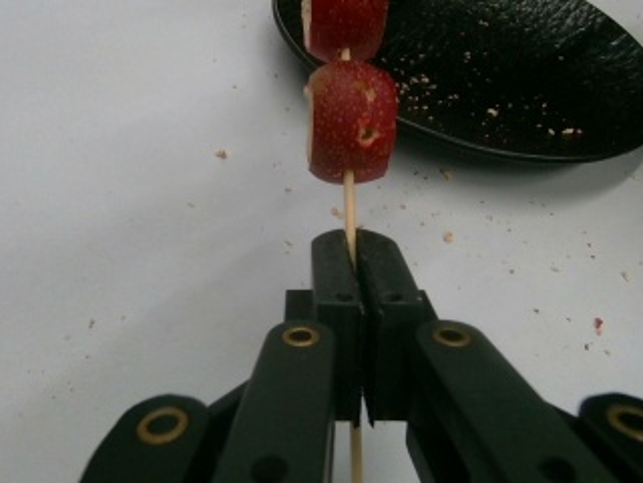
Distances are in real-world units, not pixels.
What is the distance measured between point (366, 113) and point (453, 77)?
6.50 inches

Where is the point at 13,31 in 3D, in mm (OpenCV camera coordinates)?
(-152, -103, 207)

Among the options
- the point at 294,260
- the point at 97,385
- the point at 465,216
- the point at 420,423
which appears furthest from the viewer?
the point at 465,216

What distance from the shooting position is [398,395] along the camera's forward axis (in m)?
0.08

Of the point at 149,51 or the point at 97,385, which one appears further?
the point at 149,51

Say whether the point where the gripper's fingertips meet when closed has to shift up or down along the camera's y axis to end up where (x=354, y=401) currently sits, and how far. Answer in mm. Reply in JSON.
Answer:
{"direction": "down", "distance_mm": 21}

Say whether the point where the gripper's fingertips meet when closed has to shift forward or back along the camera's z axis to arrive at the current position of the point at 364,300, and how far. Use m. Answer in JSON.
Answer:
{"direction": "back", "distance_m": 0.029}

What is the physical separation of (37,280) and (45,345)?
2.3 cm

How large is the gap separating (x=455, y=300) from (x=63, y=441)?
0.13 meters

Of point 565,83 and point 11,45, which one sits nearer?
point 11,45

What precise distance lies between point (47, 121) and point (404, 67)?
6.63 inches

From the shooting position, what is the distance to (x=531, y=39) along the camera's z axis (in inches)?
10.45

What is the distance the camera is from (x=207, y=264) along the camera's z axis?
148 millimetres

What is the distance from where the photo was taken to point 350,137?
88mm

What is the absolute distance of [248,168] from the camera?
178mm

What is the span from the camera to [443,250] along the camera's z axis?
6.62 inches

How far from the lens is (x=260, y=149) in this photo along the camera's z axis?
0.608ft

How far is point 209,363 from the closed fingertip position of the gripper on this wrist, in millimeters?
50

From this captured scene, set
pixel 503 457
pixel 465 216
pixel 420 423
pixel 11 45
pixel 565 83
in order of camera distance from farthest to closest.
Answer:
pixel 565 83
pixel 11 45
pixel 465 216
pixel 420 423
pixel 503 457

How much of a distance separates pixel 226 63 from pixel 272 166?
7.5cm

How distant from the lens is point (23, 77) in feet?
0.62

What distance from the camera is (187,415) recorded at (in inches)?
2.29

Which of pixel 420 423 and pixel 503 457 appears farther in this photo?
pixel 420 423

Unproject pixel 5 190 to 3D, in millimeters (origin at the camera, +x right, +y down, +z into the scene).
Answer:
(-114, -19, 152)

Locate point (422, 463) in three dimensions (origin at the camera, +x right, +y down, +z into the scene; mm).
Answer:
(17, 37, 73)

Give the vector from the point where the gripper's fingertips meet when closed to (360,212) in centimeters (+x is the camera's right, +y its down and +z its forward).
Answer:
(1.0, -1.9, 6.0)
